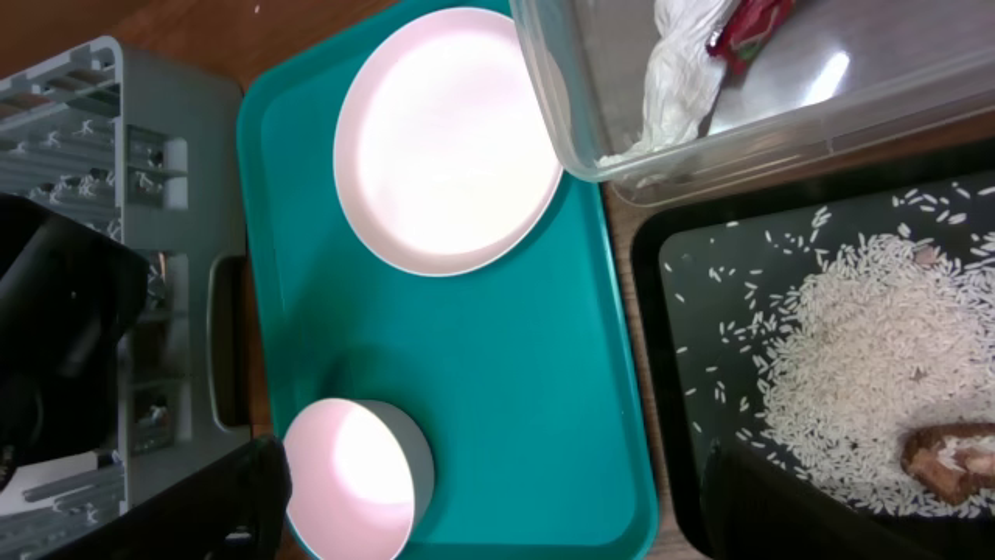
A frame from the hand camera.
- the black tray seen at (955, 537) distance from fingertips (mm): 286
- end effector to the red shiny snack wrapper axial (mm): 221
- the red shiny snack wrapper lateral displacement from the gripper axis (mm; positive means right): 135
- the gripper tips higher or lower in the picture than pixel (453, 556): higher
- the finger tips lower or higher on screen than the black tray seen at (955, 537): higher
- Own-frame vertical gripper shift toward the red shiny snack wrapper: up
